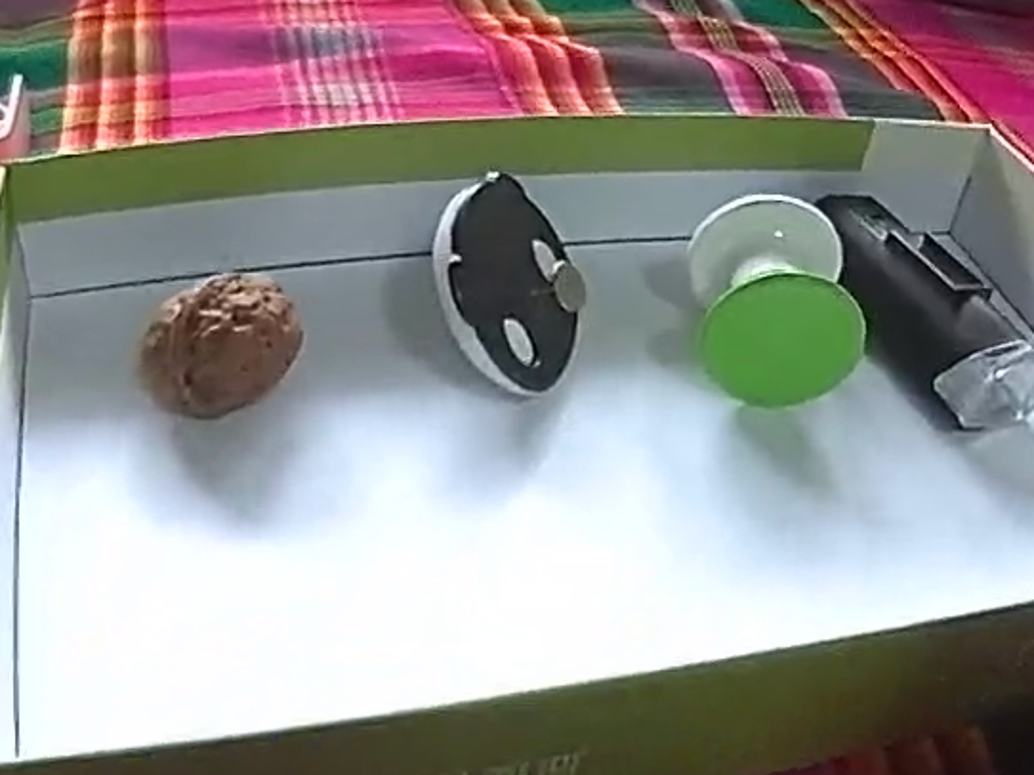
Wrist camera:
Please work out how wide the walnut is. In cm, please.
3.1 cm.
Which is the more distant of the walnut and the box?
The walnut.
what's the real distance the box at pixel column 590, row 747 to the walnut at pixel column 218, row 346
In cm, please.
10.0 cm.
